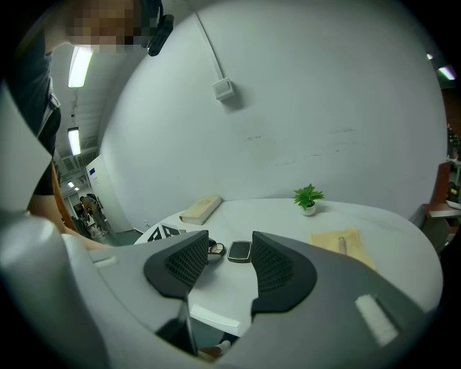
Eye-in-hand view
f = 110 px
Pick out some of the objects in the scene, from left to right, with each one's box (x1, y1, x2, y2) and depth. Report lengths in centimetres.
1. black and white card: [148, 226, 164, 241]; 19.8 cm
2. black and white card: [161, 223, 181, 238]; 21.8 cm
3. beige book: [179, 196, 222, 225]; 50.6 cm
4. white wall socket box: [212, 77, 235, 101]; 40.5 cm
5. black rectangular device: [228, 241, 251, 263]; 28.0 cm
6. green potted plant: [293, 184, 324, 216]; 33.3 cm

